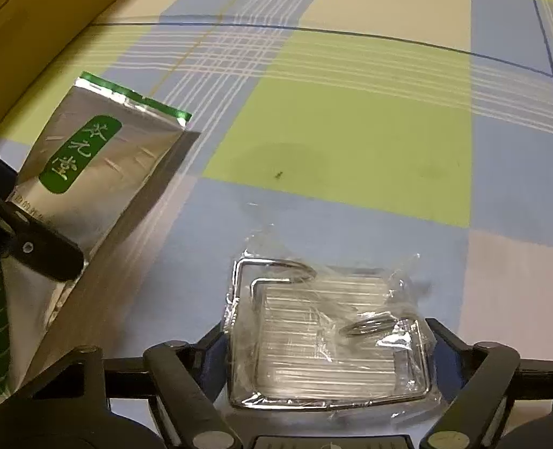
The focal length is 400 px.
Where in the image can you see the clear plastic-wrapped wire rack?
[326,331]

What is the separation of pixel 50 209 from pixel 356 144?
0.543ft

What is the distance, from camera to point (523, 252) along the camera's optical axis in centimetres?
17.0

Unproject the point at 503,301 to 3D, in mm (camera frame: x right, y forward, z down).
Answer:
(101, 158, 35)

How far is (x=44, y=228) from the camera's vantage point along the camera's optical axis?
0.152 m

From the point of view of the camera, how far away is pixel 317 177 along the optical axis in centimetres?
21.0

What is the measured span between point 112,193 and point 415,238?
15.2 cm

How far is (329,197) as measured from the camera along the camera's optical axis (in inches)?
7.94

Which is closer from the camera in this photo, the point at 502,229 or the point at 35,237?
the point at 35,237

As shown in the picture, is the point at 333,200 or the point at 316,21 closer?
the point at 333,200

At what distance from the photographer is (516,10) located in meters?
0.308

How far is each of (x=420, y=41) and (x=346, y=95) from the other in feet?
0.316

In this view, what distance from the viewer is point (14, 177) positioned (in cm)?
18.6

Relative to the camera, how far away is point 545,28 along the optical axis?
0.289 meters

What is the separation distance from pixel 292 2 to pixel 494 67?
0.619 ft

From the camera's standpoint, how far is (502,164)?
0.203m

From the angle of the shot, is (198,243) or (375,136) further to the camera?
(375,136)

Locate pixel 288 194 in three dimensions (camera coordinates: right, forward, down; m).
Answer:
(0.006, 0.205, -0.015)
